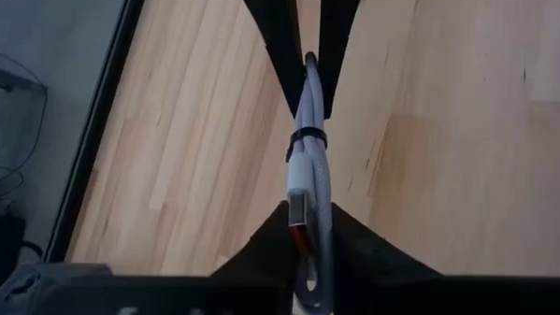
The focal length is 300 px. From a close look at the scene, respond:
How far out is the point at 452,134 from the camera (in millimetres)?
237

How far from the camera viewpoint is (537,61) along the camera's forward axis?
0.22m

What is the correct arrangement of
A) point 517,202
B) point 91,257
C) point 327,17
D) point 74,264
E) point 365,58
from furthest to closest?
point 91,257, point 74,264, point 365,58, point 517,202, point 327,17

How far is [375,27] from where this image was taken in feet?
0.93

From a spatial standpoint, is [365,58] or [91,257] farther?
[91,257]

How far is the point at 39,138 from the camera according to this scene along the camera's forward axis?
80.78 inches

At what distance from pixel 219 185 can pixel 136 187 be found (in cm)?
12.8

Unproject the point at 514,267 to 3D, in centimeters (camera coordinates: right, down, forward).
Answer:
(16.1, 7.6, 20.2)

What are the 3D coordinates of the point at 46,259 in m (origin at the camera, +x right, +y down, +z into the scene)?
(-0.319, 0.139, 0.408)

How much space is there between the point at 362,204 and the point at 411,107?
3.60 inches

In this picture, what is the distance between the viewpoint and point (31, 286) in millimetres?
314

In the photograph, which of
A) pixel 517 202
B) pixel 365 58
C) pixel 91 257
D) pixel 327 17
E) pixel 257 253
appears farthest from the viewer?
pixel 91 257

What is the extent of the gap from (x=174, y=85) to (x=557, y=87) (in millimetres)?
380

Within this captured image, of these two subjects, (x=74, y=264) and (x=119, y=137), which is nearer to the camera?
(x=74, y=264)

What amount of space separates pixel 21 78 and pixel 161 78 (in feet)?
8.84

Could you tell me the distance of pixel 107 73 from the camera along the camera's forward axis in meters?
0.44

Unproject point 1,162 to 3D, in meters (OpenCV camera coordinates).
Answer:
(-2.053, 0.035, 2.224)

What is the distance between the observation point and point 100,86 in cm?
44.0

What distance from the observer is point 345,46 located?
0.370 ft

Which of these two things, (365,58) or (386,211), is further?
(365,58)

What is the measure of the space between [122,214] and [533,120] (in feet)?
1.41

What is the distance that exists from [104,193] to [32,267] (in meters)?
0.12

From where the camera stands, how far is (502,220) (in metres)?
0.21
